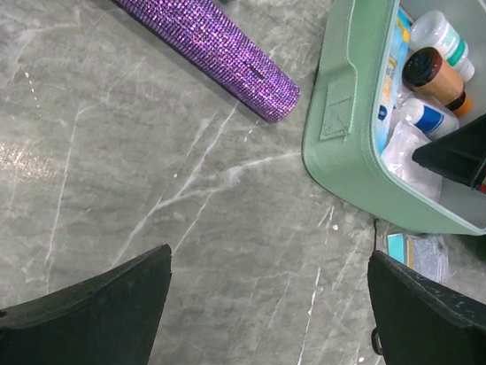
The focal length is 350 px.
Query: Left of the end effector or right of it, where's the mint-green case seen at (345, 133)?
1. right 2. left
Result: 1
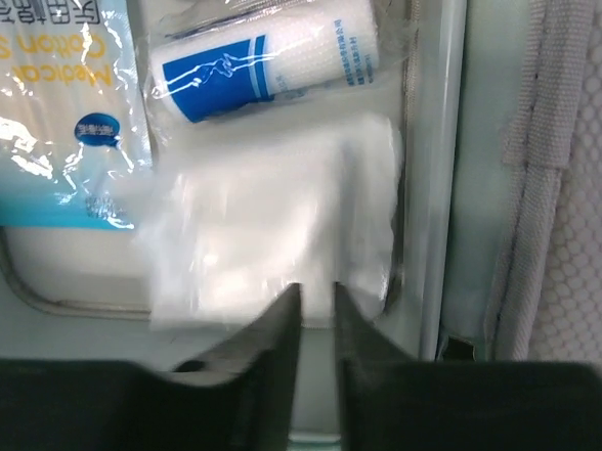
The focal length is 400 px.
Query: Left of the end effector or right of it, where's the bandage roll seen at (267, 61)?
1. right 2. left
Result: 2
